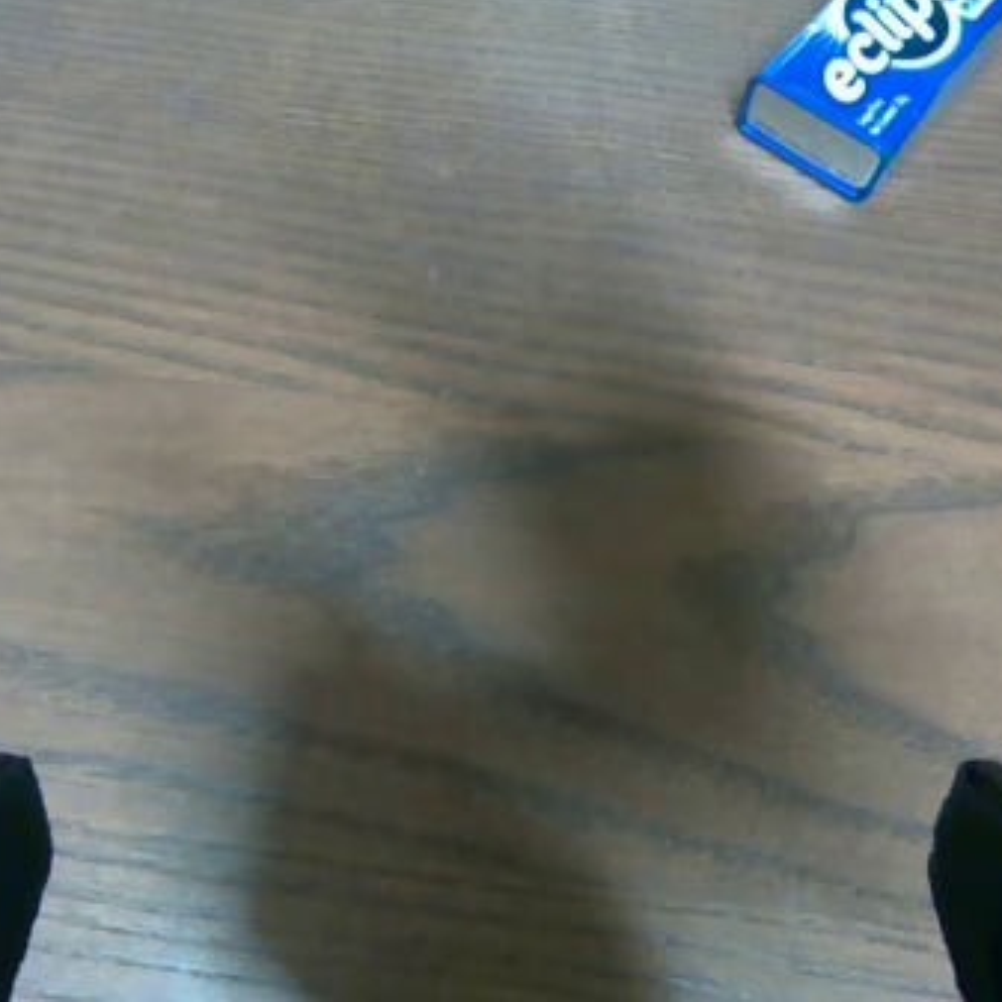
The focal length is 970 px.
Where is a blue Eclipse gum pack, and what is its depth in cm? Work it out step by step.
Position in the image: (836, 105)
Edges: (834, 4), (940, 90)
Size in pixels = √((940 - 834)² + (90 - 4)²) = 136 px
True size ≈ 3.4 cm
Depth = focal length · true size / size in pixels = 970 · 3.4 / 136 = 24.2 cm
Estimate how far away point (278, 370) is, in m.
0.22
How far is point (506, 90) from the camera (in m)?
0.25
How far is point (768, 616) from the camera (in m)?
0.20
